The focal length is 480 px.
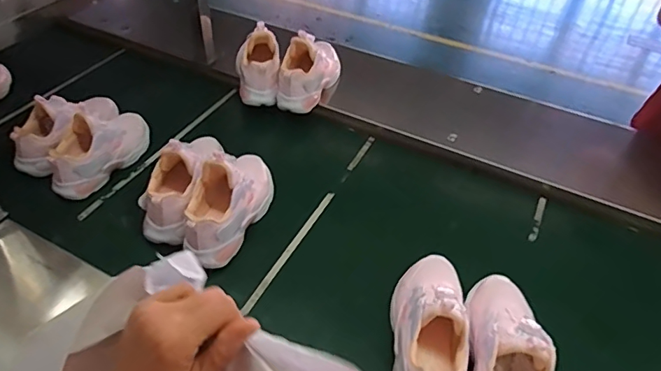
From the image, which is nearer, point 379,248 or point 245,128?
point 379,248

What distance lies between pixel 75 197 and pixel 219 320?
0.556 meters

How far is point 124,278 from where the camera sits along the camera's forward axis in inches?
13.74

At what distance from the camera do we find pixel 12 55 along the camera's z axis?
96.9 cm

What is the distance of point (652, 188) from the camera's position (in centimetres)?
96.5

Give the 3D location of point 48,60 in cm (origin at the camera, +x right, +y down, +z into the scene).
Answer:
(-61.8, -27.5, 102.4)

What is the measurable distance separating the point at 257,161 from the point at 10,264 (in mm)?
411

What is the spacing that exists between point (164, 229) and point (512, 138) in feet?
2.950

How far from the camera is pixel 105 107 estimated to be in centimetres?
87.9

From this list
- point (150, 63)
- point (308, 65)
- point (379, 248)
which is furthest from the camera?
point (150, 63)

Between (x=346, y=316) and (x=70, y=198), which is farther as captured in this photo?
(x=70, y=198)

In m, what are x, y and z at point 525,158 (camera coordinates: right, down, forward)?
(0.482, -0.066, 1.225)

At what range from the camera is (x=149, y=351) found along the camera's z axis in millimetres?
283

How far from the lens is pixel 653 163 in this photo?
0.977 meters

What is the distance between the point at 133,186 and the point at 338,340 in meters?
0.439

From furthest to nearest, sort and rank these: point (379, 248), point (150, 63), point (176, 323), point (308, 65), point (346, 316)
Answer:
point (150, 63) → point (308, 65) → point (379, 248) → point (346, 316) → point (176, 323)

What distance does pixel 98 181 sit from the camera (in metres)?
0.769

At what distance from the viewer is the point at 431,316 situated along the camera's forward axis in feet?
1.788

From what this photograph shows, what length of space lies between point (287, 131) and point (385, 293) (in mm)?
428

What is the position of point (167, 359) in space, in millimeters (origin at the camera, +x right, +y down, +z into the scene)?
(-97, 104, 282)

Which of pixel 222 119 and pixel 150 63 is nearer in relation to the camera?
pixel 222 119

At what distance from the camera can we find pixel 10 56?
0.966m

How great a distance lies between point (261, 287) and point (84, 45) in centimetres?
78.4
